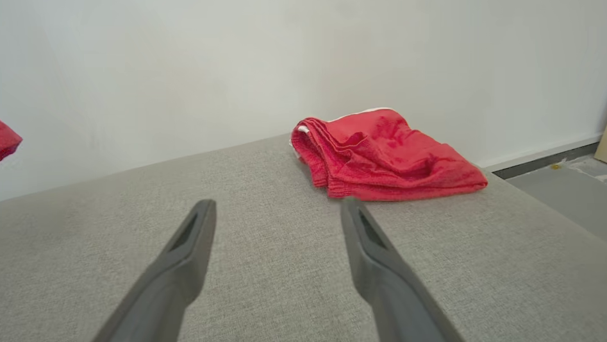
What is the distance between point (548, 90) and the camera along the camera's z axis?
0.780 metres

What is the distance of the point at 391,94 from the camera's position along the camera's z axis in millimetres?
645

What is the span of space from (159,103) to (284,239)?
1.284ft

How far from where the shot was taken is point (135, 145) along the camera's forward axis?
540 mm

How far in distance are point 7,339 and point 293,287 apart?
0.192m

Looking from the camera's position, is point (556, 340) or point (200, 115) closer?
point (556, 340)

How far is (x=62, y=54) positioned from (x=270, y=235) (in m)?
0.450

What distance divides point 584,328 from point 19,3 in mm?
691

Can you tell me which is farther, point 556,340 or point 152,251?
point 152,251

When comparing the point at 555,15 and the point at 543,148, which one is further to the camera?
the point at 543,148

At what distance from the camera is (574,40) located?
735mm

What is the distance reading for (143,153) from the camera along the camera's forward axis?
55.0 cm

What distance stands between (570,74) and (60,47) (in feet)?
3.516

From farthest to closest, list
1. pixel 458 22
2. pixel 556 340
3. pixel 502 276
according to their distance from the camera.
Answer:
pixel 458 22 > pixel 502 276 > pixel 556 340

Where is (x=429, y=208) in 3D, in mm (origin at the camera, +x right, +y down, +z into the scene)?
(110, 33, 283)

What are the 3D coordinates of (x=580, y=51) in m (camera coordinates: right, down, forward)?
(0.658, -0.285, 0.756)

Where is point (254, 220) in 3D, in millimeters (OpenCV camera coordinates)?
(-44, 44, 276)

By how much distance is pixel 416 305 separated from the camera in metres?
0.071

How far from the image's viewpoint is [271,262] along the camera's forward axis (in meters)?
0.234

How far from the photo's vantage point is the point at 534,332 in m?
0.184

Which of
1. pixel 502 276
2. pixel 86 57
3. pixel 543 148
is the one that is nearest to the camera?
pixel 502 276

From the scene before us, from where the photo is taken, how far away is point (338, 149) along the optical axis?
27.9 centimetres

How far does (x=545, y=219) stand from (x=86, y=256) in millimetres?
384
